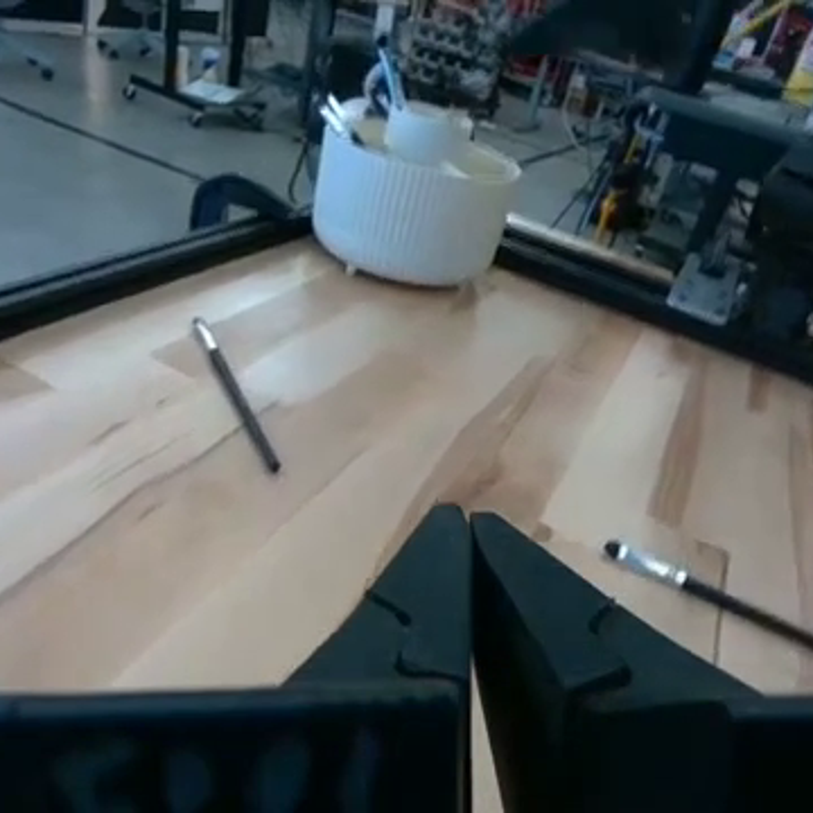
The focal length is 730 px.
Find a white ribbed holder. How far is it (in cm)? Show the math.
Location: (409, 222)
Opposite edges: (314, 198), (504, 222)
Apparent size = √((504 - 314)² + (222 - 198)²) = 192 px
Real size ≈ 14.2 cm
Depth = focal length × real size / apparent size = 730 × 14.2 / 192 = 54.0 cm
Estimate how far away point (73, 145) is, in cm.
331.0
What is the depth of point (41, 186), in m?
2.816
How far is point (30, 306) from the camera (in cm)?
37.8
